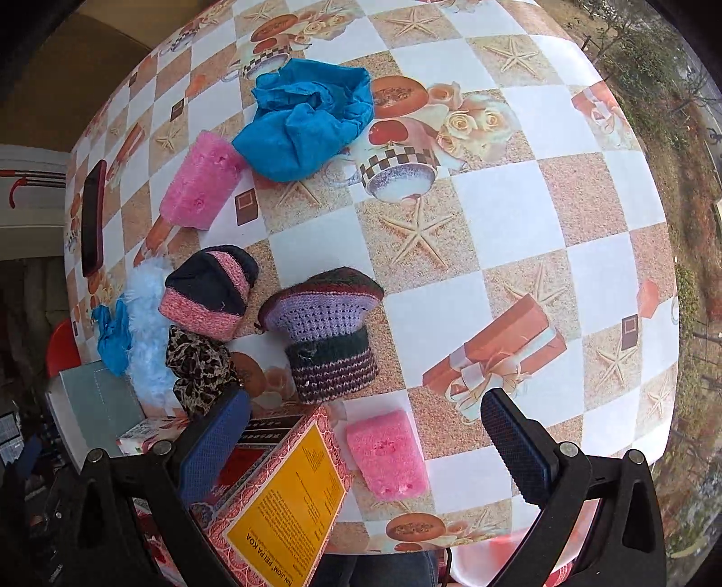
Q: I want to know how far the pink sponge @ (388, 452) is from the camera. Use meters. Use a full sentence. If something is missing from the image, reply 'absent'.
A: The z-distance from the camera to the pink sponge @ (388, 452) is 0.169 m.
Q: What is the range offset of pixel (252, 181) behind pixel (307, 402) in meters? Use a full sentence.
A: From the viewpoint, pixel (252, 181) is farther than pixel (307, 402) by approximately 0.044 m.
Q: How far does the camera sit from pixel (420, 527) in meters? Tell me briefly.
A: By my estimate, pixel (420, 527) is 0.188 m from the camera.
